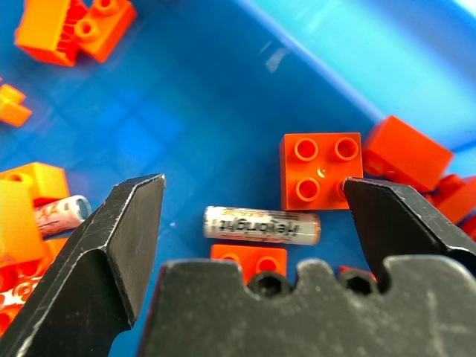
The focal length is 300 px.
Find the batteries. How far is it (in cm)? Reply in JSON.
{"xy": [262, 225], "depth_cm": 11.8}
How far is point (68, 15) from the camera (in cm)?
13.6
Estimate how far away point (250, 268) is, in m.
0.120
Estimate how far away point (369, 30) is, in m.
0.143
